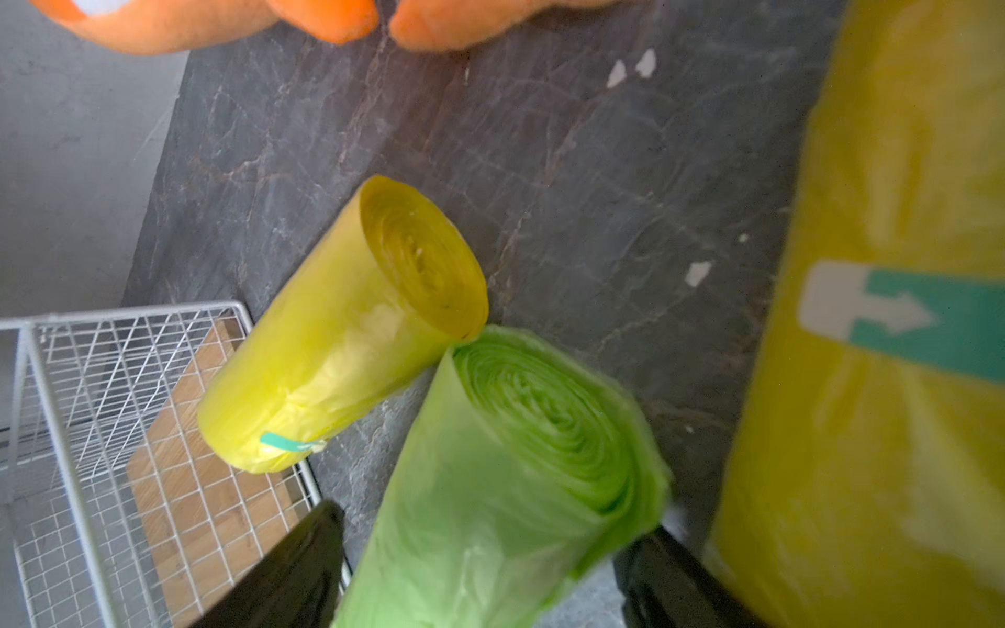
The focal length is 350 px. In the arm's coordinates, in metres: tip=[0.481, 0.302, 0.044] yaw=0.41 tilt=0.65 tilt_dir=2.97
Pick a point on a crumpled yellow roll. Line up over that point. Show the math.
Crumpled yellow roll: at (881, 326)
Spot straight below the gripper: (486, 515)
Error right in the image ≈ 0.066 m
Error up in the image ≈ 0.055 m
Image right, in the arm's axes = (cos(yaw), sin(yaw)) = (cos(0.41), sin(0.41)) = (0.917, 0.399)
Image up, in the arm's axes = (-sin(yaw), cos(yaw)) = (-0.399, 0.917)
Move = error right × image right + error up × image up = 0.066 × (0.917, 0.399) + 0.055 × (-0.399, 0.917) = (0.039, 0.077) m
Goal = tip + move = (0.481, 0.302) + (0.039, 0.077) = (0.520, 0.379) m
Distance to move = √(0.039² + 0.077²) = 0.086 m
Lined up before the move (within 0.02 m)? 0.086 ≥ 0.02, so no
